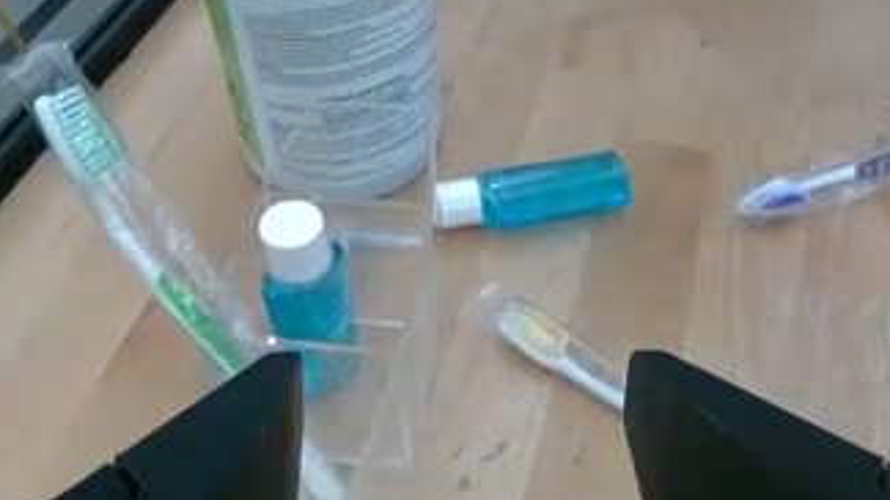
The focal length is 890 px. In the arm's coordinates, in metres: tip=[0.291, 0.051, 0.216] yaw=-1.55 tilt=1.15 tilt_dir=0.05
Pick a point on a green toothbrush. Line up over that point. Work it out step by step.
Green toothbrush: at (130, 245)
Going straight down, the gripper lands: below the image
Error right in the image ≈ -0.091 m
Error up in the image ≈ 0.123 m
Image right, in the arm's axes = (cos(yaw), sin(yaw)) = (cos(-1.55), sin(-1.55)) = (0.021, -1.000)
Image up, in the arm's axes = (-sin(yaw), cos(yaw)) = (1.000, 0.021)
Move = error right × image right + error up × image up = -0.091 × (0.021, -1.000) + 0.123 × (1.000, 0.021) = (0.121, 0.094) m
New position = tip + move = (0.291, 0.051) + (0.121, 0.094) = (0.412, 0.145) m
Length of the move = √(0.121² + 0.094²) = 0.153 m
Lined up before the move (within 0.02 m)? 0.153 ≥ 0.02, so no
